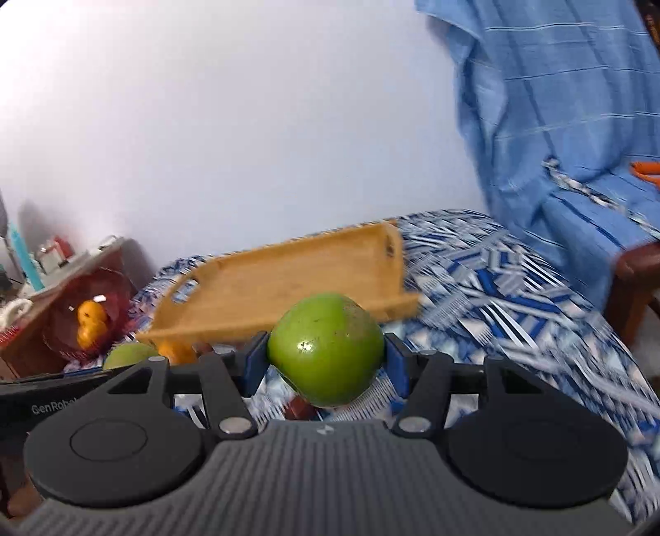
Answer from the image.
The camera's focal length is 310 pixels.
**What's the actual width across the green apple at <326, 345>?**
about 46 millimeters

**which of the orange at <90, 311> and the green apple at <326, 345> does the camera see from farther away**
the orange

